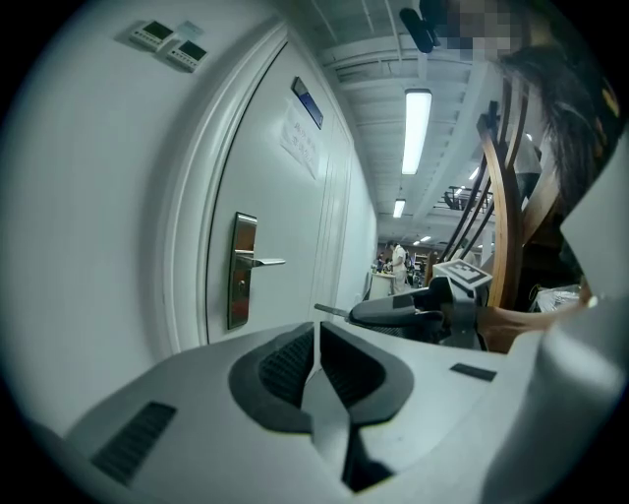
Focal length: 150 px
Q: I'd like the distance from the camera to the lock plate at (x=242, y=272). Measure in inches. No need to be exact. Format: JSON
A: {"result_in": 15}
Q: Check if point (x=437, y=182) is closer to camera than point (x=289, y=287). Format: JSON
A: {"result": false}
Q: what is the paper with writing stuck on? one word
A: door
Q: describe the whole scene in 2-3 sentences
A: A pale gripper with dark ribbed jaws fills the bottom of a fisheye view, with a closed white door and a light wall on the left. On the right there's a curved wooden frame, dark hair from a person close to the camera, and a block with a black-and-white marker. Further back, a long room with strip lights on the ceiling has someone in light clothing standing in it.
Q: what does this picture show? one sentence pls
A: A fisheye view over a gripper's dark jaws, facing a closed white door with a metal handle in a workshop-like indoor space.
